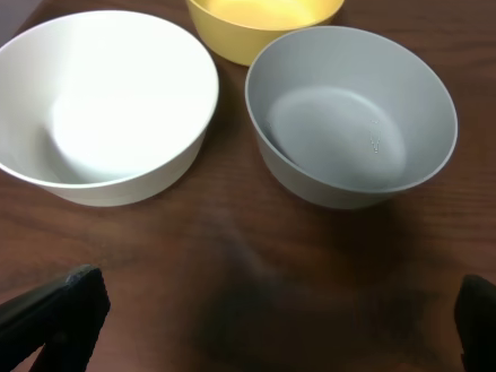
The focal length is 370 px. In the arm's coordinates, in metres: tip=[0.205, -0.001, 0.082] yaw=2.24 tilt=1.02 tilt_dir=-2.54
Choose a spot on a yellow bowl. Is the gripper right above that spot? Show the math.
Yellow bowl: at (254, 2)
Spot straight below the gripper: (256, 350)
Offset right in the picture ≈ -0.011 m
Offset up in the picture ≈ 0.264 m
Picture right, in the arm's axes = (cos(yaw), sin(yaw)) = (cos(2.24), sin(2.24)) = (-0.620, 0.784)
Picture up, in the arm's axes = (-sin(yaw), cos(yaw)) = (-0.784, -0.620)
Move = offset right × picture right + offset up × picture up = -0.011 × (-0.620, 0.784) + 0.264 × (-0.784, -0.620) = (-0.200, -0.172) m
Target = tip + move = (0.205, -0.001) + (-0.200, -0.172) = (0.005, -0.173) m
Distance to move = √((-0.200)² + (-0.172)²) = 0.264 m
Lined up (within 0.02 m)? 0.264 ≥ 0.02, so no
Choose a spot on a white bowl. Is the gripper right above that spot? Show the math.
White bowl: at (94, 94)
Spot straight below the gripper: (256, 350)
Offset right in the picture ≈ -0.109 m
Offset up in the picture ≈ 0.143 m
Picture right, in the arm's axes = (cos(yaw), sin(yaw)) = (cos(2.24), sin(2.24)) = (-0.620, 0.784)
Picture up, in the arm's axes = (-sin(yaw), cos(yaw)) = (-0.784, -0.620)
Move = offset right × picture right + offset up × picture up = -0.109 × (-0.620, 0.784) + 0.143 × (-0.784, -0.620) = (-0.045, -0.174) m
Target = tip + move = (0.205, -0.001) + (-0.045, -0.174) = (0.160, -0.175) m
Distance to move = √((-0.045)² + (-0.174)²) = 0.180 m
Lined up (within 0.02 m)? 0.180 ≥ 0.02, so no
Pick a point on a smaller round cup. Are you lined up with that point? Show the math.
Smaller round cup: at (350, 105)
Spot straight below the gripper: (256, 350)
Offset right in the picture ≈ 0.061 m
Offset up in the picture ≈ 0.157 m
Picture right, in the arm's axes = (cos(yaw), sin(yaw)) = (cos(2.24), sin(2.24)) = (-0.620, 0.784)
Picture up, in the arm's axes = (-sin(yaw), cos(yaw)) = (-0.784, -0.620)
Move = offset right × picture right + offset up × picture up = 0.061 × (-0.620, 0.784) + 0.157 × (-0.784, -0.620) = (-0.161, -0.050) m
Target = tip + move = (0.205, -0.001) + (-0.161, -0.050) = (0.044, -0.051) m
Distance to move = √((-0.161)² + (-0.050)²) = 0.169 m
Lined up (within 0.02 m)? 0.169 ≥ 0.02, so no
